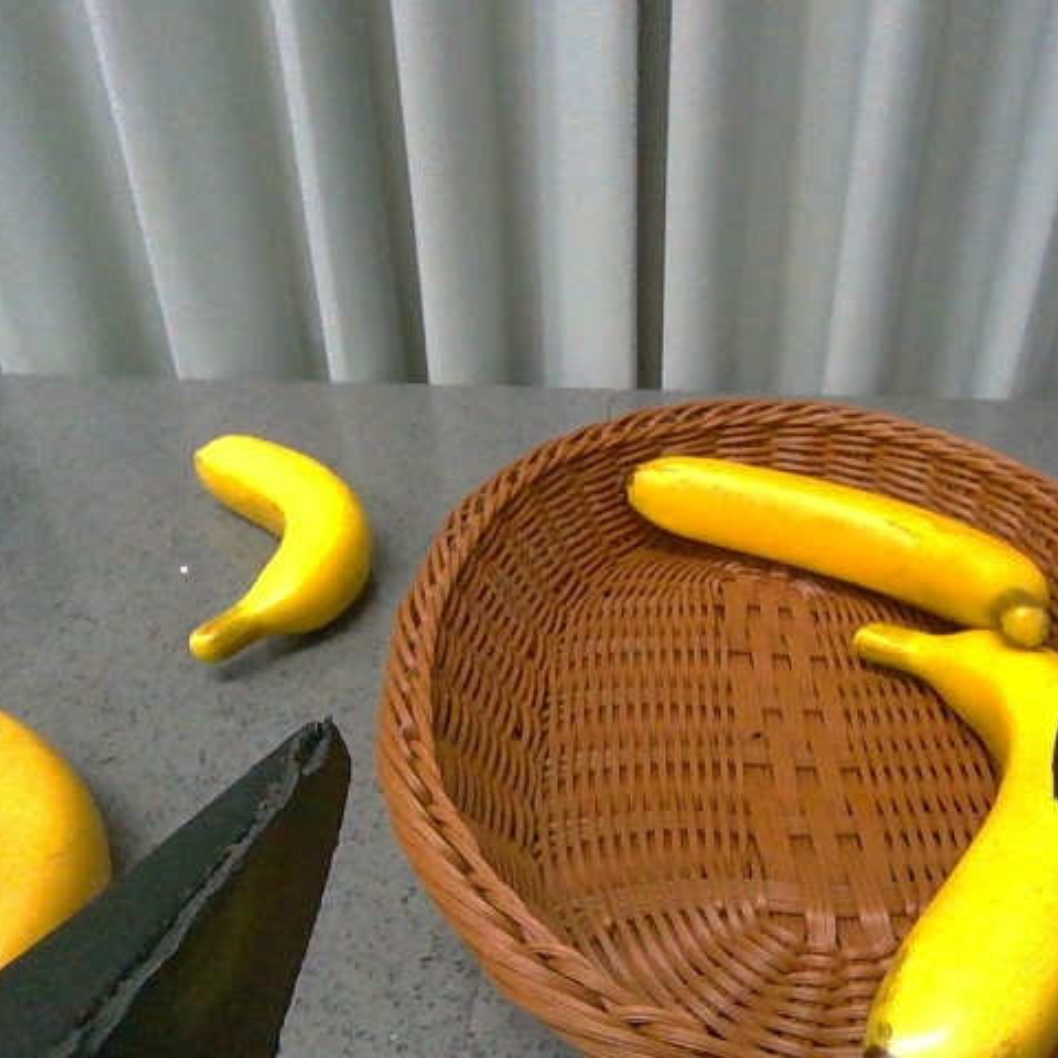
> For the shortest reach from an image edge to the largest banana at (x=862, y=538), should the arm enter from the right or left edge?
Right
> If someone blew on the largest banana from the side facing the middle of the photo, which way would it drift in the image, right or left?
Right
